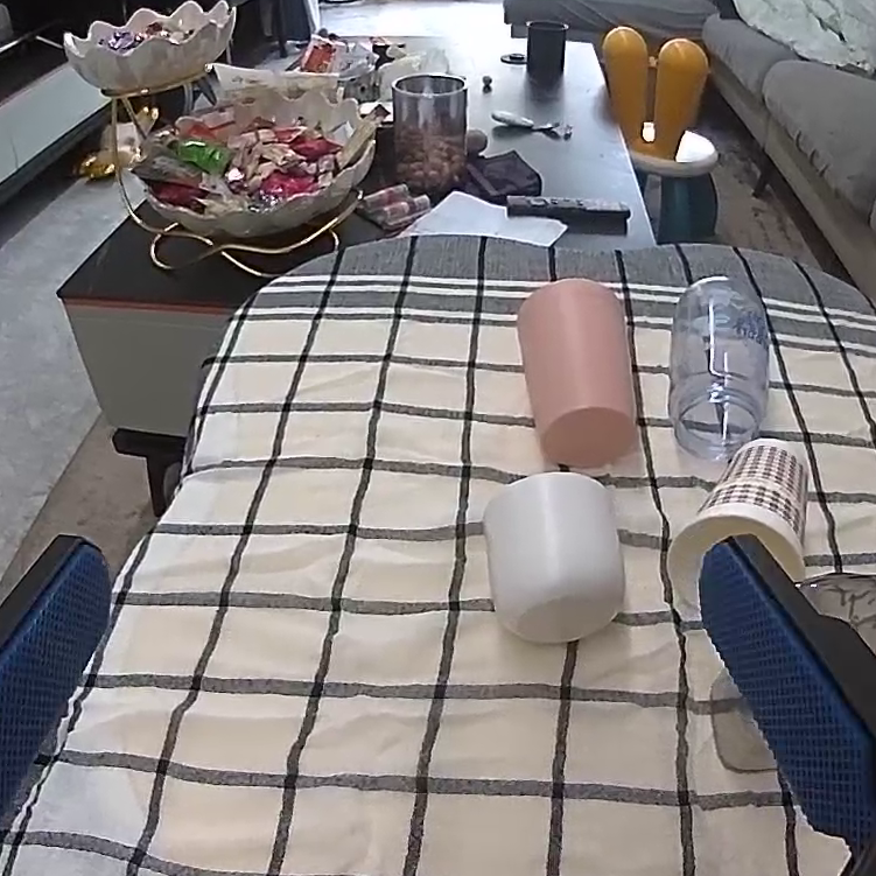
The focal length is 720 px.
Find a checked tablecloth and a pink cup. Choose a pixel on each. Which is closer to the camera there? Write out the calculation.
Checked tablecloth: at (344, 785), depth ≈ 27.5 cm
Pink cup: at (574, 373), depth ≈ 41.8 cm
Compare the depths: 27.5 < 41.8
Answer: checked tablecloth
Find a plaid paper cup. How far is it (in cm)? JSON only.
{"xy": [744, 511], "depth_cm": 31.2}
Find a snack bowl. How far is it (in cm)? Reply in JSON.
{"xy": [256, 181], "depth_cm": 77.5}
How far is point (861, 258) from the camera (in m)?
1.183
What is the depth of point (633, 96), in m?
1.387
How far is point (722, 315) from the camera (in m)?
0.440
